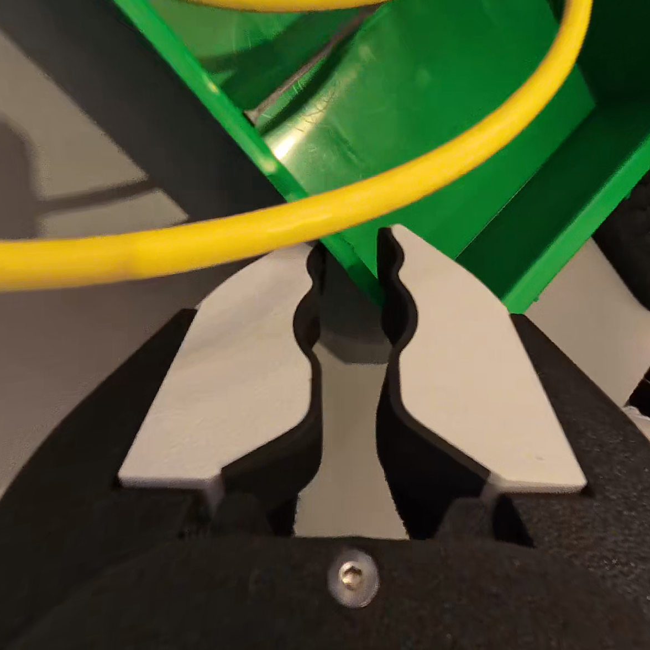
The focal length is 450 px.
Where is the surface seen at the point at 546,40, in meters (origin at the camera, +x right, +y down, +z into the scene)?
(0.122, -0.157, 0.216)

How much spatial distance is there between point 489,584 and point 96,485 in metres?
0.052

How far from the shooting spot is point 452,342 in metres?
0.087

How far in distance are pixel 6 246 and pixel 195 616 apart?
0.050 meters

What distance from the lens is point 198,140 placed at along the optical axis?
0.183 metres

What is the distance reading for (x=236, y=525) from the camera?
0.062m

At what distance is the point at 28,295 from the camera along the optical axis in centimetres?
18.3

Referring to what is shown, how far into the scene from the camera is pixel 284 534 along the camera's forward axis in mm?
257

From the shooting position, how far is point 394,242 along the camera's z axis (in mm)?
116

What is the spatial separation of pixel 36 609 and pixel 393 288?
77mm

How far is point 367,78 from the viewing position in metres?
0.193

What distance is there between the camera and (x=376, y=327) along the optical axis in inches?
9.54

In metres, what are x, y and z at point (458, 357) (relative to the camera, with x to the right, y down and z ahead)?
(0.025, 0.005, 0.083)

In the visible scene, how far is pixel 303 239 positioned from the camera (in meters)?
0.069

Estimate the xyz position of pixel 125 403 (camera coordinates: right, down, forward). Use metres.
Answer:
(-0.032, 0.012, 0.078)

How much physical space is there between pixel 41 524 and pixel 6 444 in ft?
0.538
